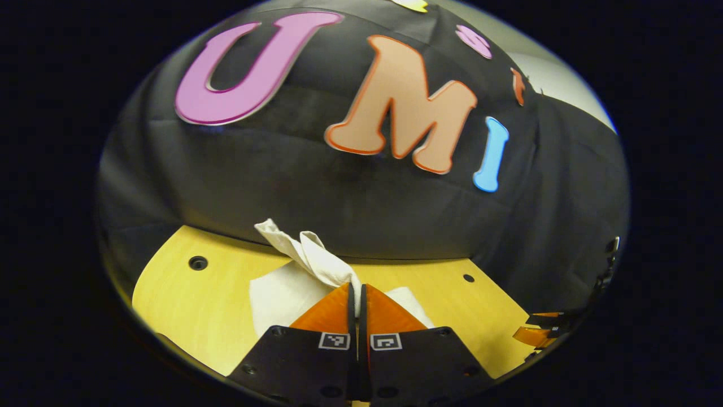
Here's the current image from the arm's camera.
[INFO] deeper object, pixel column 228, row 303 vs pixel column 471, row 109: pixel column 471, row 109
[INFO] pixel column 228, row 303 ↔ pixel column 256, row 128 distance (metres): 0.378
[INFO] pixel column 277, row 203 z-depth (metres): 0.341
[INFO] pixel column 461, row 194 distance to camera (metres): 0.460
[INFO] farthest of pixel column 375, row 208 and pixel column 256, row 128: pixel column 375, row 208
